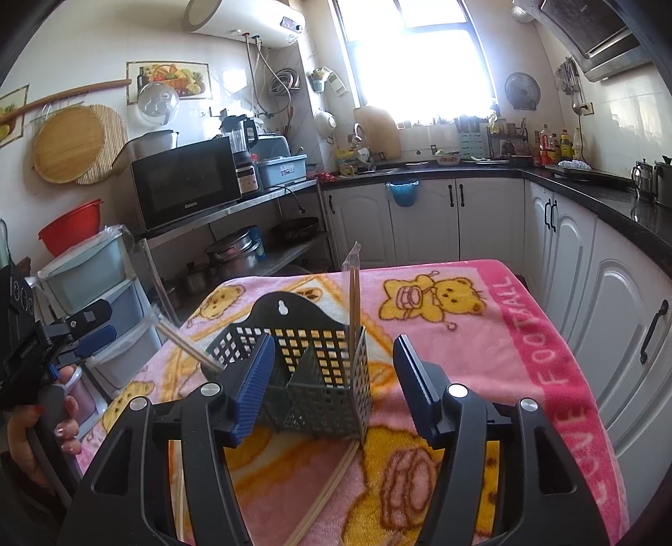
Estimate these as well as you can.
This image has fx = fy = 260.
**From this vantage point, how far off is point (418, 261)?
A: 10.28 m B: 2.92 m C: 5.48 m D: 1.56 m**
D: 1.56 m

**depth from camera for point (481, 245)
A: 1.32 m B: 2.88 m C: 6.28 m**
A: 1.32 m

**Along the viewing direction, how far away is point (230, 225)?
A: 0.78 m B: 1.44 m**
B: 1.44 m

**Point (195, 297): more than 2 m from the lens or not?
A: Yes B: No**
B: No

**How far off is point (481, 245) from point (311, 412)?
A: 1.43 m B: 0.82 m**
A: 1.43 m

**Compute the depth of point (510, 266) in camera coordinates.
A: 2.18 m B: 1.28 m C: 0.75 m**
B: 1.28 m

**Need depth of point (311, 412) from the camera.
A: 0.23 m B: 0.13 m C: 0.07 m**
A: 0.23 m

